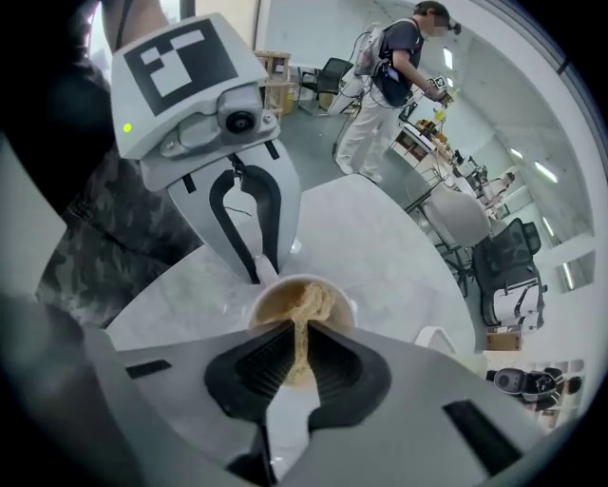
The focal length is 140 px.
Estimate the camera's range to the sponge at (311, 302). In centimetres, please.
12.5 centimetres, roughly.
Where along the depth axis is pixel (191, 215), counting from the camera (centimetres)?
I'd estimate 8.5 centimetres.
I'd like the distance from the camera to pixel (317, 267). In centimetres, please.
21.2 centimetres from the camera.
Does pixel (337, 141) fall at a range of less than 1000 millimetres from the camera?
No
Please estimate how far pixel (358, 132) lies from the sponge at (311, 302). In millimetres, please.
Approximately 1505 millimetres.
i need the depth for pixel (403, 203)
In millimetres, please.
Roughly 1399 millimetres from the viewpoint.
